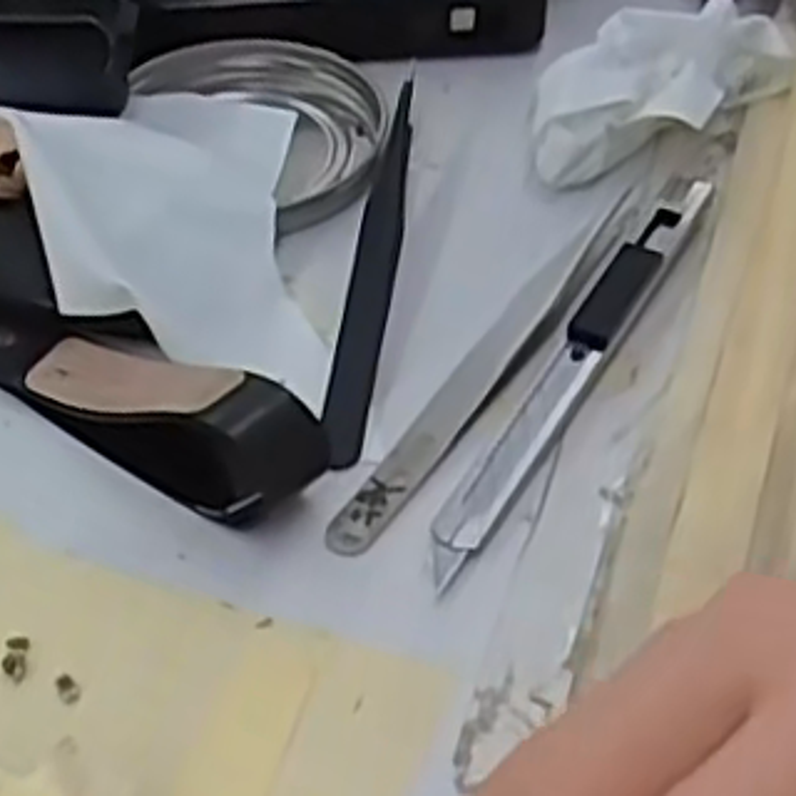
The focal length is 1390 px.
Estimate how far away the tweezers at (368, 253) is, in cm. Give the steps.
Opposite edges: (411, 79), (335, 469)
Actual span across the view ≈ 9.8 cm
Span in pixels = √((411 − 335)² + (469 − 79)²) = 397 px
Distance from the camera = focal length × actual span ÷ span in pixels = 1390 × 9.8 ÷ 397 = 34.3 cm
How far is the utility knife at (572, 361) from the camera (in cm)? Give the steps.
Opposite edges: (700, 181), (435, 583)
Actual span across the view ≈ 10.8 cm
Span in pixels = √((700 − 435)² + (583 − 181)²) = 481 px
Distance from the camera = focal length × actual span ÷ span in pixels = 1390 × 10.8 ÷ 481 = 31.2 cm
